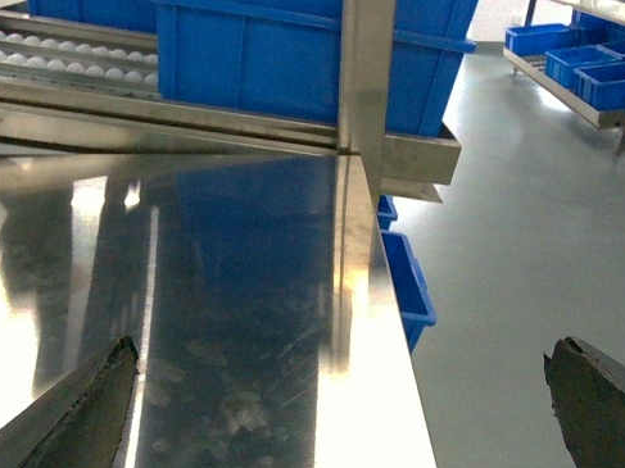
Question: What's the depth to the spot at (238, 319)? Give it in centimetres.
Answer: Close to 43.1 centimetres.

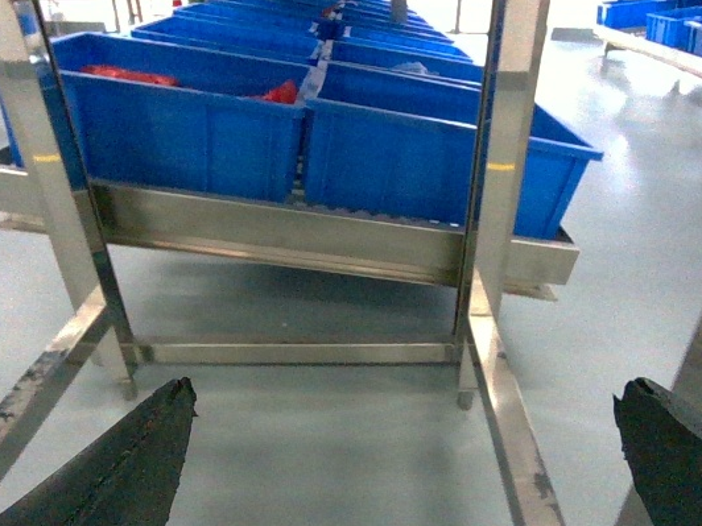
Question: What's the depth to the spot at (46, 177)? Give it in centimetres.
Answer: Close to 69.6 centimetres.

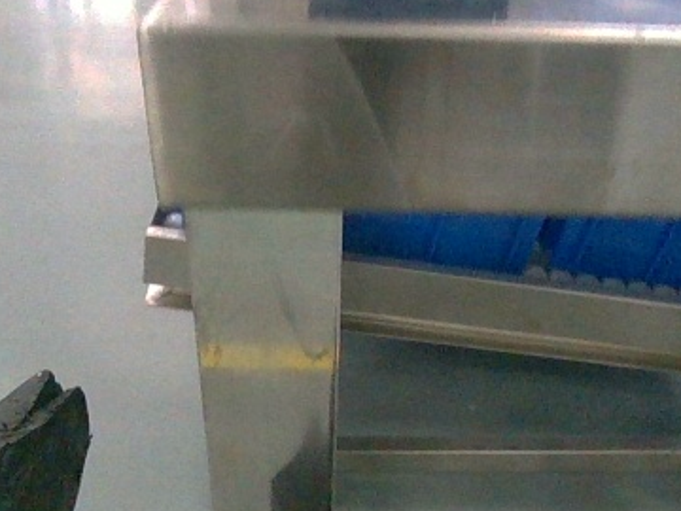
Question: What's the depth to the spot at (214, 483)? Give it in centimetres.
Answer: Close to 24.7 centimetres.

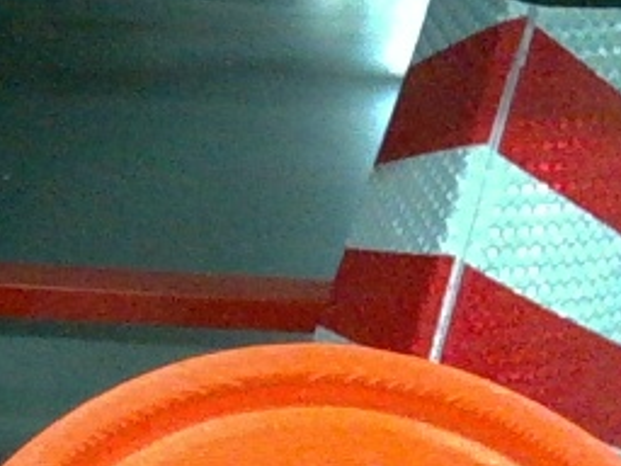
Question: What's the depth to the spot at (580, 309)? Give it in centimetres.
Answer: Close to 57.7 centimetres.

